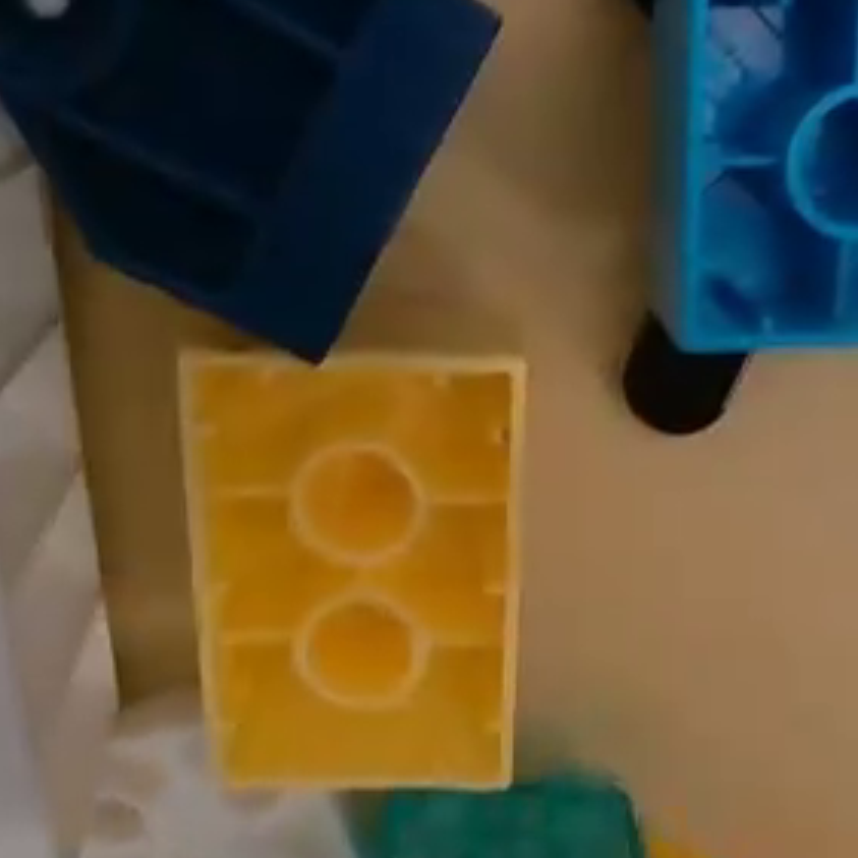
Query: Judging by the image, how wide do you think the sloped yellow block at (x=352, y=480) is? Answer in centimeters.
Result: 3.2cm
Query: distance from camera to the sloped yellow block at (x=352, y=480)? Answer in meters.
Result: 0.118m
